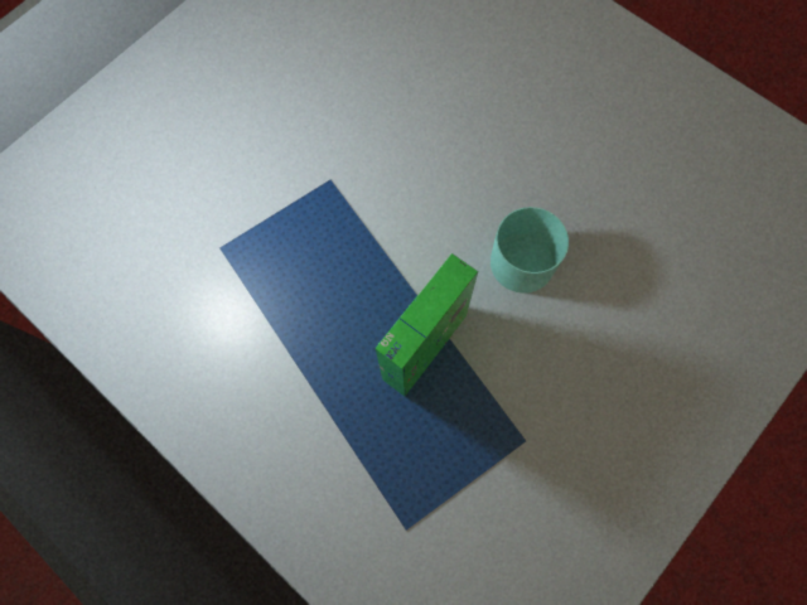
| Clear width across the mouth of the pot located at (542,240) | 0.106 m |
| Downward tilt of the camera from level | 72° |
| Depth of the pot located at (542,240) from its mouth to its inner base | 0.094 m |
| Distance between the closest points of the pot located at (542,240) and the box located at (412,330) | 0.079 m |
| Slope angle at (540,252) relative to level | 1° |
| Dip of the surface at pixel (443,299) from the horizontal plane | 0° |
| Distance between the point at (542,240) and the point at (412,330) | 0.364 m |
